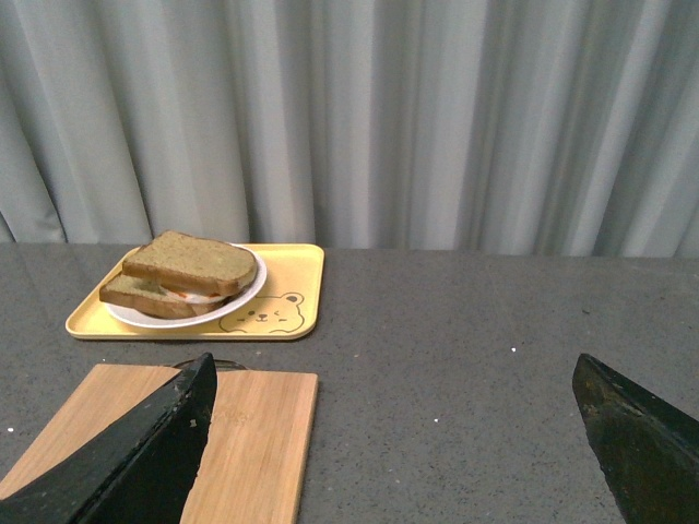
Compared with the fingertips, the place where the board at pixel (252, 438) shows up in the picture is lower.
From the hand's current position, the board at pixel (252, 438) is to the left.
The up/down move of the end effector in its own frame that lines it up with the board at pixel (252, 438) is 25 centimetres down.
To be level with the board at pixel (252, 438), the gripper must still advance 18 centimetres.
